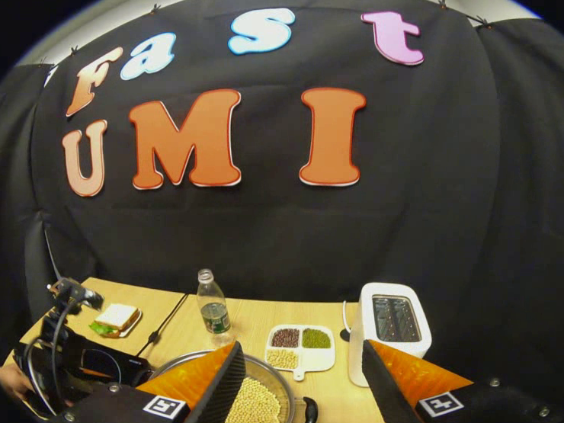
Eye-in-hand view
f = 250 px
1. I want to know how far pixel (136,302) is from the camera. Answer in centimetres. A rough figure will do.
~60 centimetres
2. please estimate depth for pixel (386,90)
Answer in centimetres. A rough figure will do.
~45 centimetres
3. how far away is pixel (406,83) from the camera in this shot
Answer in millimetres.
~430 millimetres
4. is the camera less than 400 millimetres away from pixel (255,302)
no
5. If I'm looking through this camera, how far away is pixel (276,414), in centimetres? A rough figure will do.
~26 centimetres
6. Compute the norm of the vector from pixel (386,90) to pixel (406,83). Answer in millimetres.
~59 millimetres
